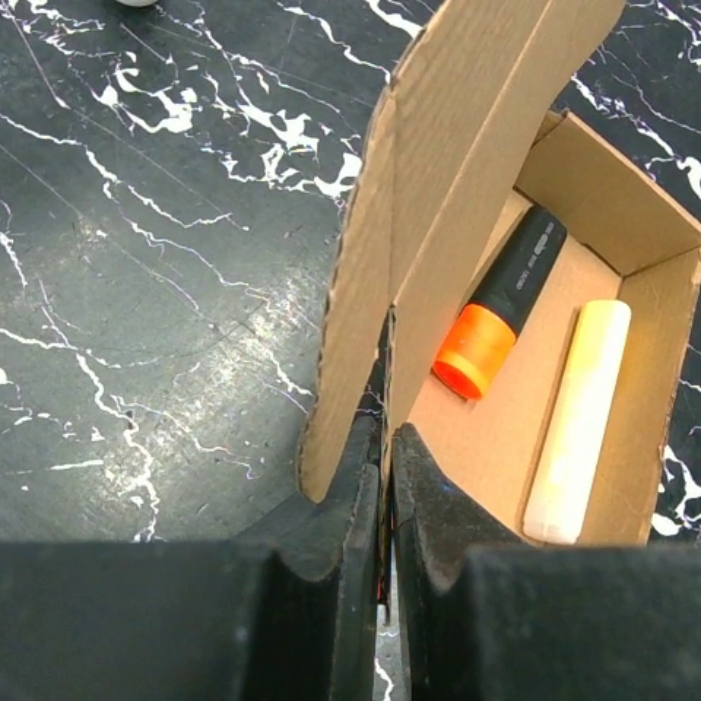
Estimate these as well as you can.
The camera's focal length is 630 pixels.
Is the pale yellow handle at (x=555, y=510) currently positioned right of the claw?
Yep
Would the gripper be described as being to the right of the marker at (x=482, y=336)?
Nope
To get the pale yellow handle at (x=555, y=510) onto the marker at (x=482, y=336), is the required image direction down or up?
Up
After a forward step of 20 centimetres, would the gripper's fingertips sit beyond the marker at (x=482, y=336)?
Yep
